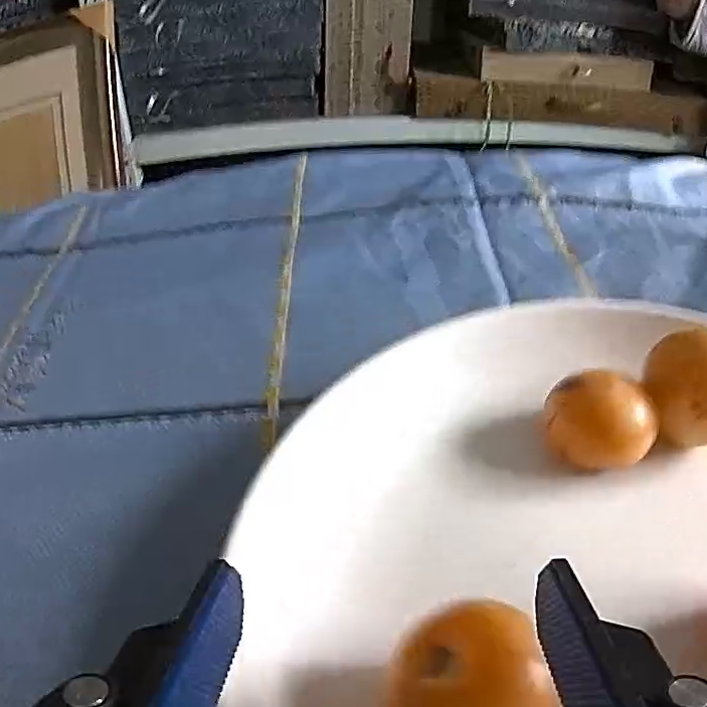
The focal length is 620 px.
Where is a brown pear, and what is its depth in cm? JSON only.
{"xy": [470, 701], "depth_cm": 12.6}
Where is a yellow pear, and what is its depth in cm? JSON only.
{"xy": [703, 372], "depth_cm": 20.3}
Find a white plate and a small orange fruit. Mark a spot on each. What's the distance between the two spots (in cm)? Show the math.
White plate: at (389, 475), depth ≈ 20.5 cm
Small orange fruit: at (597, 419), depth ≈ 20.2 cm
Difference across the image ≈ 7.3 cm
Depth difference = 20.5 - 20.2 = 0.3 cm
Distance = √(difference across the image² + depth difference²) = √(7.3² + 0.3²) = 7.3 cm
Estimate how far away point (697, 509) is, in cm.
20.5
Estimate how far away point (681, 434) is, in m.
0.214
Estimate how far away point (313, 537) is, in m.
0.179
